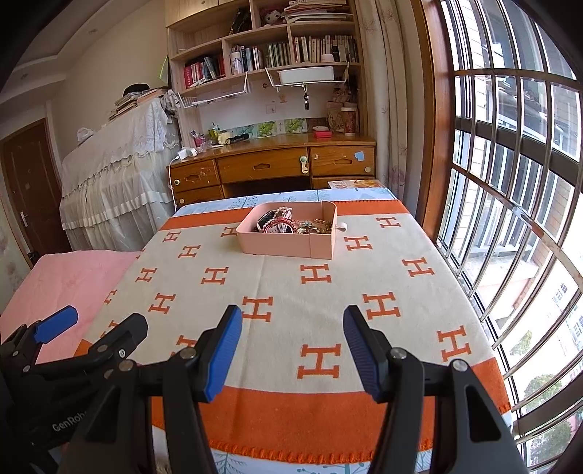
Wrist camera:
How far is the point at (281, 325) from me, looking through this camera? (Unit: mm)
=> 278
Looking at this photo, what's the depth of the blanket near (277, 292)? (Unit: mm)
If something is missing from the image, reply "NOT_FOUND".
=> 326
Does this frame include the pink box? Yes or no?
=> Yes.
